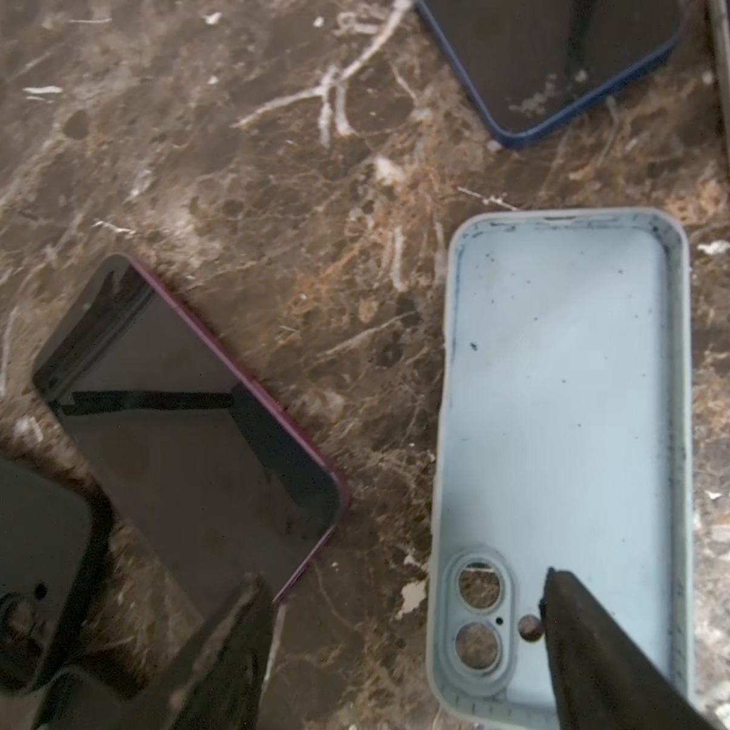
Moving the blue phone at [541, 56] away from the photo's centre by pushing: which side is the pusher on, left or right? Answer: left
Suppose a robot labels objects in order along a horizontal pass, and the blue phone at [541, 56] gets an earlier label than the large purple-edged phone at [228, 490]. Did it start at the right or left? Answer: right
